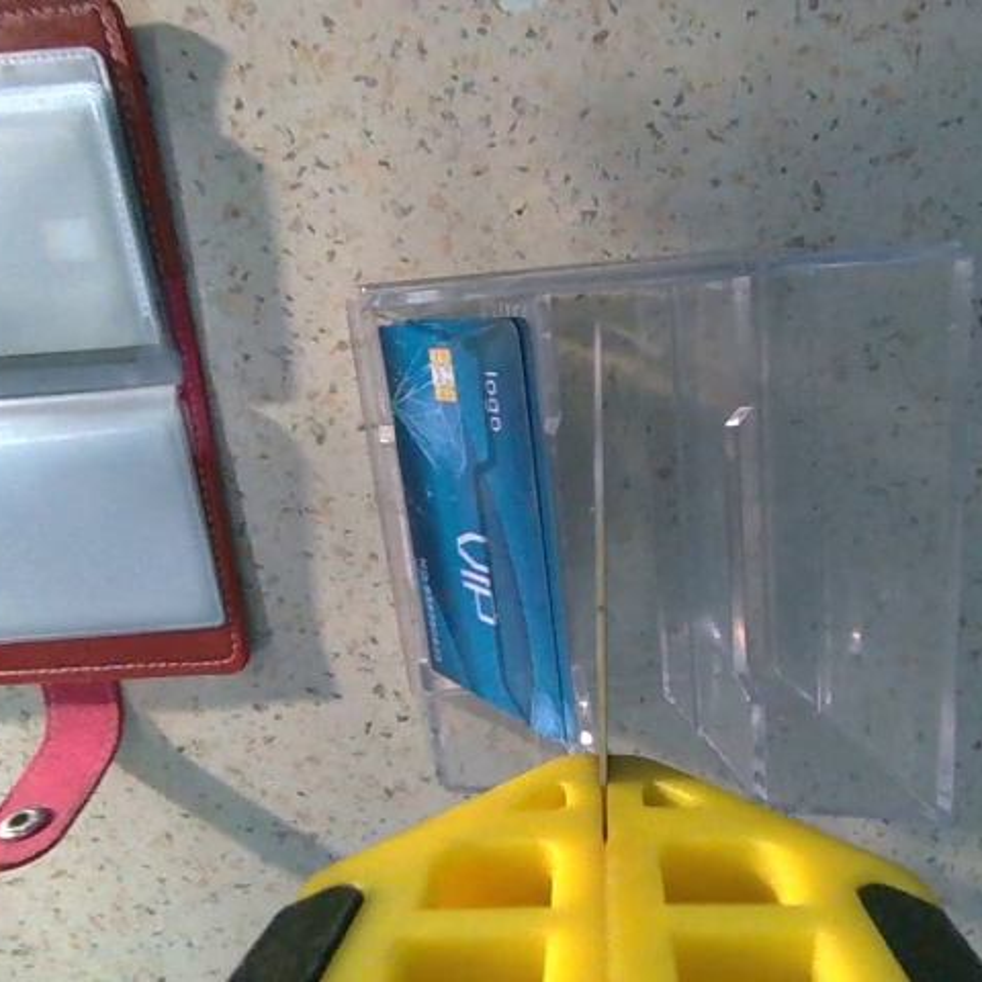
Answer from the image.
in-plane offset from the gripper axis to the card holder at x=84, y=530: Left 12.8 centimeters, down 2.2 centimeters
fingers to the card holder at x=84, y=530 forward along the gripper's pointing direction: 10.4 centimeters
